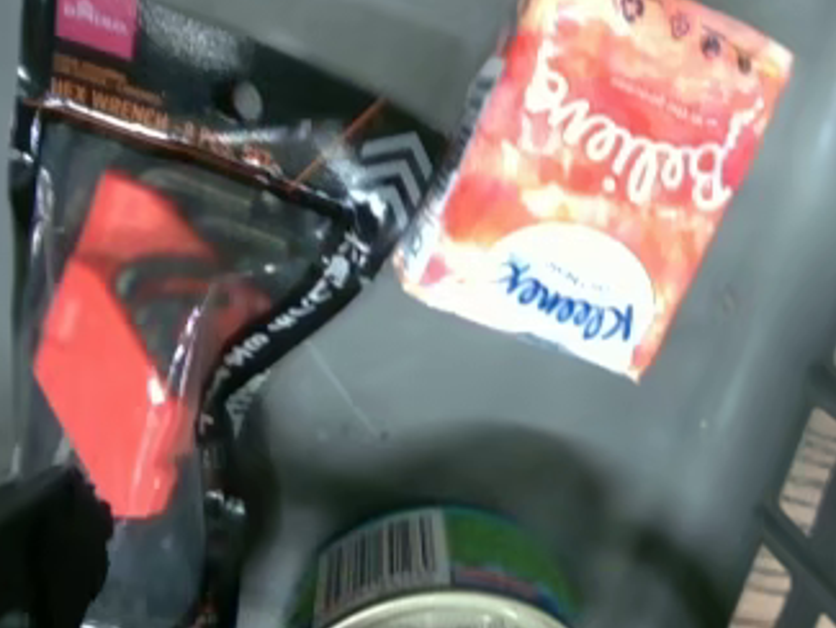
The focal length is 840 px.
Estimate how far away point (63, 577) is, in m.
0.088
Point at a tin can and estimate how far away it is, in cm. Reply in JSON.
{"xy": [433, 593], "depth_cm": 17.1}
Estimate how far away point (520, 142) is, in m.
0.152
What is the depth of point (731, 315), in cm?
20.0
